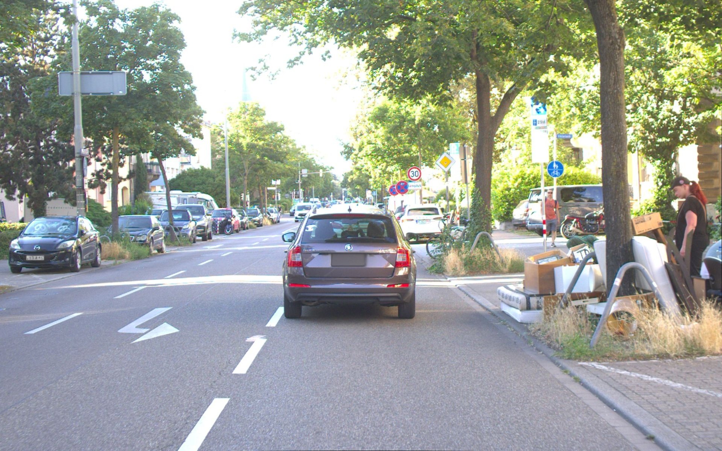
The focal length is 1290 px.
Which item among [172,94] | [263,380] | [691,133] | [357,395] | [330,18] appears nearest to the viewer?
[357,395]

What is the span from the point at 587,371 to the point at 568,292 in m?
4.20

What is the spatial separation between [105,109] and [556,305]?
2967 centimetres

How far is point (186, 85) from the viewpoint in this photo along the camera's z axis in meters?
41.0

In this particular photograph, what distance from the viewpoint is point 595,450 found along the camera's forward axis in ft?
27.0

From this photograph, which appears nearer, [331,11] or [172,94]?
[331,11]

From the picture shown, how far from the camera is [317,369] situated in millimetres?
11880

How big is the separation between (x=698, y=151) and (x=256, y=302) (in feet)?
109

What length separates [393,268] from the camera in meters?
15.7

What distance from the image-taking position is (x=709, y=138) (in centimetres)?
4496

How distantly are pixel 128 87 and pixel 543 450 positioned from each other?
3107 cm

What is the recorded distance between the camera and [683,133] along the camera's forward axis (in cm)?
4429

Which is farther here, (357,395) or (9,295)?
(9,295)

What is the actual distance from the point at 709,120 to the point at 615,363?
33486mm

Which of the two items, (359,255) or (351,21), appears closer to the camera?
(359,255)

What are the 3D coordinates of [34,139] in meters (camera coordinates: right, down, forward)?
(-13.64, -3.39, 54.23)

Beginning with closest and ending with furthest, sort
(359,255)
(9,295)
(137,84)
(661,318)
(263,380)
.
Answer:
(263,380), (661,318), (359,255), (9,295), (137,84)

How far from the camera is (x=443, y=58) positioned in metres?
26.2

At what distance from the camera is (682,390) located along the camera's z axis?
10.3m

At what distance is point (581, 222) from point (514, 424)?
121 feet

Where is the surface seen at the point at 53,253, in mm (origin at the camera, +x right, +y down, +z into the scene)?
(-7710, 829, 32614)

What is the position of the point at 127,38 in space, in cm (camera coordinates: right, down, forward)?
(-735, -577, 4101)

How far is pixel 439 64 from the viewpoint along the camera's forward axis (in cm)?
2623
